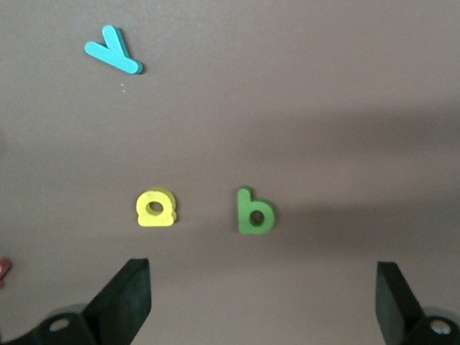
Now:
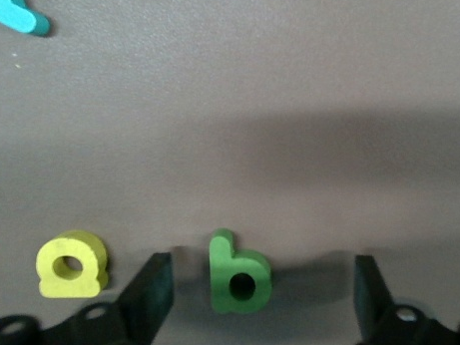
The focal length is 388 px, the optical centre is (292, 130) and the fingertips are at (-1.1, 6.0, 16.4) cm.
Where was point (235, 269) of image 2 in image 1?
[252, 208]
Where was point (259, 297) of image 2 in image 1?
[268, 224]
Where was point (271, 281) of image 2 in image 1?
[276, 215]
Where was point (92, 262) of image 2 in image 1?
[168, 205]
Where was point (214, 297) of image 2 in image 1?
[240, 224]
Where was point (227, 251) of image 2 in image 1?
[247, 197]
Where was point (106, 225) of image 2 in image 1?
[175, 184]
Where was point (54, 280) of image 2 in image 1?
[146, 216]
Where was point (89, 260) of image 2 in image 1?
[167, 204]
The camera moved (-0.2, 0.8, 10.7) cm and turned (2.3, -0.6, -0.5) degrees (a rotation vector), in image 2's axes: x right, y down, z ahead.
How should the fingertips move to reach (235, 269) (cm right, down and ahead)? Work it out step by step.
Match in image 1: (252, 208)
Lens distortion: small
Corrected for the turn = (252, 208) rotated by (-2.3, 0.6, 0.5) degrees = (255, 224)
Shift in y = 224 - 269 = -45 px
Pixels from centre = 224 - 130 = 94 px
Depth = (focal length * move down - pixels from centre * move ahead) / shift = (388 * 0.8 - 94 * 10.7) / (-45) = (310.4 - 1005.8) / (-45) = -695.4 / (-45) = 15.5 cm
Right of the camera = (x - centre x) * depth / focal length = (235 - 292) * 15.5 / 388 = -2.3 cm
Down from the camera = (y - centre y) * depth / focal length = (269 - 130) * 15.5 / 388 = 5.6 cm
Offset = (right, down, depth) - fingertips = (-2.3, 5.6, 15.5) - (-1.1, 6.0, 16.4) = (-1.2, -0.4, -0.9) cm
If I closed now, would that point be between the fingertips? yes
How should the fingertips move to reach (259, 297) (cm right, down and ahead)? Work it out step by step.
Match in image 1: (268, 224)
Lens distortion: small
Corrected for the turn = (268, 224) rotated by (-2.3, 0.6, 0.5) degrees = (271, 240)
Shift in y = 240 - 297 = -57 px
Pixels from centre = 240 - 130 = 110 px
Depth = (focal length * move down - pixels from centre * move ahead) / shift = (388 * 0.8 - 110 * 10.7) / (-57) = (310.4 - 1177) / (-57) = -866.6 / (-57) = 15.2 cm
Right of the camera = (x - centre x) * depth / focal length = (259 - 292) * 15.2 / 388 = -1.3 cm
Down from the camera = (y - centre y) * depth / focal length = (297 - 130) * 15.2 / 388 = 6.5 cm
Offset = (right, down, depth) - fingertips = (-1.3, 6.5, 15.2) - (-1.1, 6.0, 16.4) = (-0.2, 0.5, -1.2) cm
If I closed now, would that point be between the fingertips? yes
